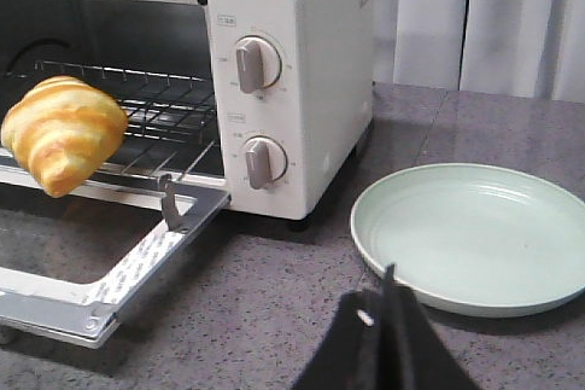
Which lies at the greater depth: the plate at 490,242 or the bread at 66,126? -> the plate
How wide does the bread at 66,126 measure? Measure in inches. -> 2.9 inches
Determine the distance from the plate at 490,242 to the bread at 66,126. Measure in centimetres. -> 32.5 centimetres
